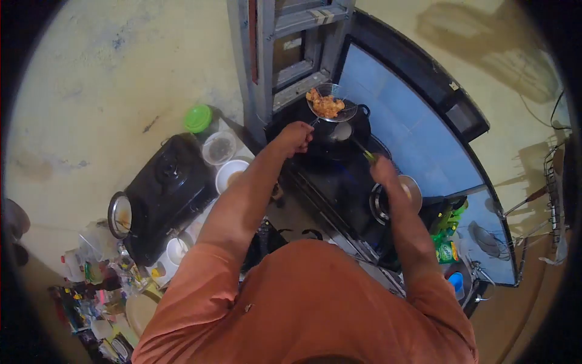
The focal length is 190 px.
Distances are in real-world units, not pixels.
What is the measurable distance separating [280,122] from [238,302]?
0.696 m

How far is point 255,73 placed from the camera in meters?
0.540

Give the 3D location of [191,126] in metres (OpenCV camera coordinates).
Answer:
(-0.446, -0.242, 0.729)

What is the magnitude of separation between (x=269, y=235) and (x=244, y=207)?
1145mm

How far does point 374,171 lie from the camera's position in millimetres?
499

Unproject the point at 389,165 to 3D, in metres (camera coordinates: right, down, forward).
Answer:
(0.275, -0.044, 0.475)

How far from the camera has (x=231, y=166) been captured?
27.98 inches

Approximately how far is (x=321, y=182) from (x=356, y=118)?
1.044ft

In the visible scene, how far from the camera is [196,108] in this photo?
71.9 cm

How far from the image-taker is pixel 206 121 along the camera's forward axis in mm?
725

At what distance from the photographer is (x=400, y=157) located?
78.7 centimetres

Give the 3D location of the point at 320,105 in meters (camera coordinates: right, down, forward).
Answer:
(0.091, -0.241, 0.563)

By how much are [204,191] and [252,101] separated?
1.386 feet

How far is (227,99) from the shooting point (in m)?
0.862

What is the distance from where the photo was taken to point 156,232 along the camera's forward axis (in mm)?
628

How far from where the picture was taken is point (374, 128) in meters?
0.817
